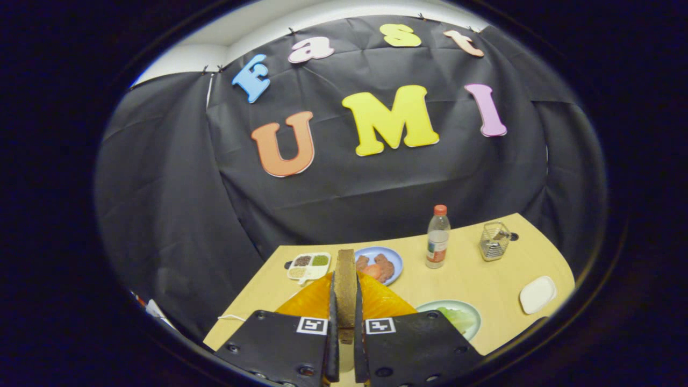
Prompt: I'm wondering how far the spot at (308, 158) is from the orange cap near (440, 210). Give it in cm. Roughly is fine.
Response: About 61 cm apart.

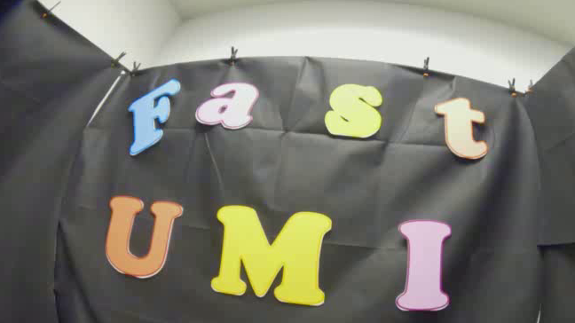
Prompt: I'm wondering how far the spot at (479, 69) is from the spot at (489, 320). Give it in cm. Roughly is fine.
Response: About 125 cm apart.

